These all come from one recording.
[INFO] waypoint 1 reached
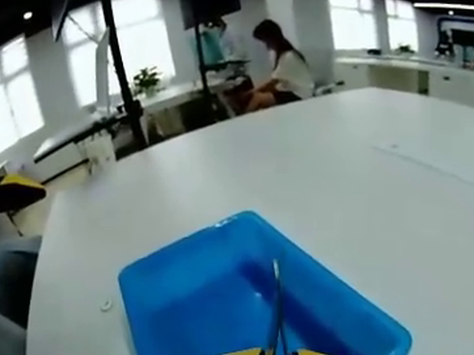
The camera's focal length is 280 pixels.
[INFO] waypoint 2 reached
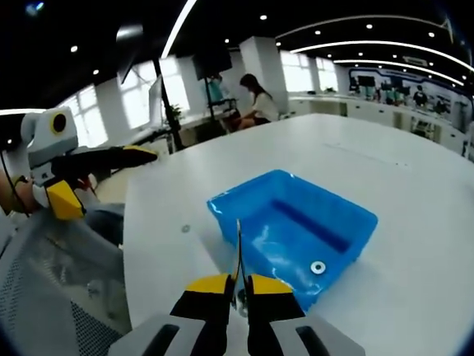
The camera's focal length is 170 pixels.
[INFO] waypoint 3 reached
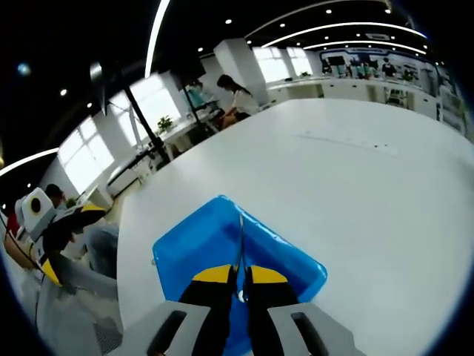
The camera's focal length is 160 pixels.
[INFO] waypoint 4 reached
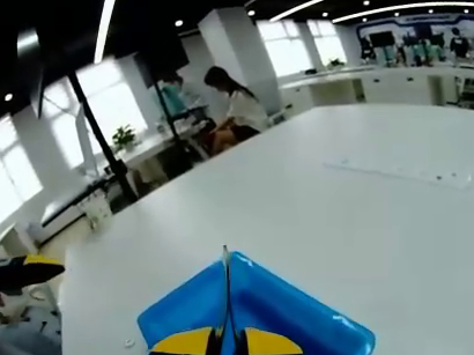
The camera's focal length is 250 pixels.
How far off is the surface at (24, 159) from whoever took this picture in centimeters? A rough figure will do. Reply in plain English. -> The camera sees the surface at (24, 159) at a depth of 299 cm.
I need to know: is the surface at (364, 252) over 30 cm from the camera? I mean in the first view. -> No.
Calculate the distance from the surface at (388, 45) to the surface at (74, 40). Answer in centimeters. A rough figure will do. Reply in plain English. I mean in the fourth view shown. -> The real-world distance between the surface at (388, 45) and the surface at (74, 40) is approximately 576 cm.
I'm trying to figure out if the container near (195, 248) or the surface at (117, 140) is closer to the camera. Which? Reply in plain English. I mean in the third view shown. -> The nearer to the camera, of the container near (195, 248) and the surface at (117, 140), is the container near (195, 248).
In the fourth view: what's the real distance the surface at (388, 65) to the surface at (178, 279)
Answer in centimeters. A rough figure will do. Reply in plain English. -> Measured point to point, the surface at (388, 65) and the surface at (178, 279) are 586 cm apart.
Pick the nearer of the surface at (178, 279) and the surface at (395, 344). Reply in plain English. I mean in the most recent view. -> Looking at the surface at (178, 279) and the surface at (395, 344), the camera sits closer to the surface at (395, 344).
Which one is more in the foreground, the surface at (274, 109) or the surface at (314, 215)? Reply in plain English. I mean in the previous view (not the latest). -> Comparing the surface at (274, 109) and the surface at (314, 215), the smaller distance from the camera belongs to the surface at (314, 215).
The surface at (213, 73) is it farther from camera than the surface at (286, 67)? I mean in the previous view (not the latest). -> No.
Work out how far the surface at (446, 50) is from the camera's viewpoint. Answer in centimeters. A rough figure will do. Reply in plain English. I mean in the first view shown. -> Along the camera's viewing axis, the surface at (446, 50) is 397 cm out.
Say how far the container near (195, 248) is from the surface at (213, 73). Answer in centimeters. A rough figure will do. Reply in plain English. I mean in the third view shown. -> The Euclidean distance from the container near (195, 248) to the surface at (213, 73) measures 496 cm.
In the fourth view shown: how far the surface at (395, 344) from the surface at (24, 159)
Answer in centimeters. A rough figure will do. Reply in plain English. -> The 3D distance between the surface at (395, 344) and the surface at (24, 159) comes to 475 cm.
